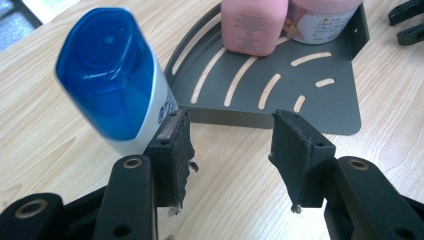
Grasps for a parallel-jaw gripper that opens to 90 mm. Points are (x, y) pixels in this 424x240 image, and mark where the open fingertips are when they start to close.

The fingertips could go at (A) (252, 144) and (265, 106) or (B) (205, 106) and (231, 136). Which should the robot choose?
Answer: A

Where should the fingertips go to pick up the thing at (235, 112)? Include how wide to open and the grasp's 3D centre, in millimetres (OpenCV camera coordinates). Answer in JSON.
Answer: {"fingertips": [[228, 135], [229, 107]], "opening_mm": 33, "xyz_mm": [19, 1, 240]}

